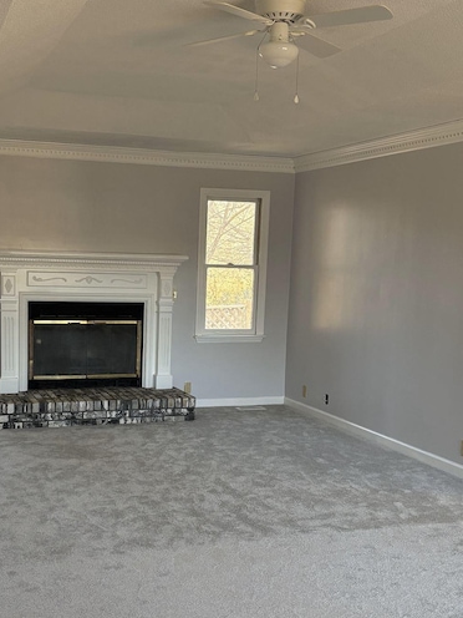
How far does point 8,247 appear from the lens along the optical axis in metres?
6.66

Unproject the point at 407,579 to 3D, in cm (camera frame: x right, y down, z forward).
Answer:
(84, 129, 355)

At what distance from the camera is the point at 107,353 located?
23.4 ft

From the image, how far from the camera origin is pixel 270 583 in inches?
135

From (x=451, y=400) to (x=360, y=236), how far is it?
1.76 metres

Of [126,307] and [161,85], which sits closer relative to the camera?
[161,85]

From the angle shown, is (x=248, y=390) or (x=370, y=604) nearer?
(x=370, y=604)

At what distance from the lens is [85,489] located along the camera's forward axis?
15.4ft

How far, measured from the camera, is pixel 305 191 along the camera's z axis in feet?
24.4

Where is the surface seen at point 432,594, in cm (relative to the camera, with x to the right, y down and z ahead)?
(92, 131, 341)

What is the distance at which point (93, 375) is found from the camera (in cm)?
708

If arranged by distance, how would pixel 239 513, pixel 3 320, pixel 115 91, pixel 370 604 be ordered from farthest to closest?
pixel 3 320 → pixel 115 91 → pixel 239 513 → pixel 370 604

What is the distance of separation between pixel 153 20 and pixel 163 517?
2.63 m

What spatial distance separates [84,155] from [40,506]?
143 inches

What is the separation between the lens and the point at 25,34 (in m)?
3.64

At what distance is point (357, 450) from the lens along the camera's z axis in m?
6.02

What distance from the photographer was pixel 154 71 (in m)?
4.62

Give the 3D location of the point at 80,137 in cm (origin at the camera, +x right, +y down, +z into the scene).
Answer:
(-130, -146, 642)

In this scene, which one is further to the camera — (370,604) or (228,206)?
(228,206)

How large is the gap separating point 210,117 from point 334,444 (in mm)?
2795

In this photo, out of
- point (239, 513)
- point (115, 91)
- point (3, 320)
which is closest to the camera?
point (239, 513)

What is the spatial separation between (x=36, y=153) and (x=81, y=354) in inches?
74.1

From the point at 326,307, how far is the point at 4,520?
3921 millimetres
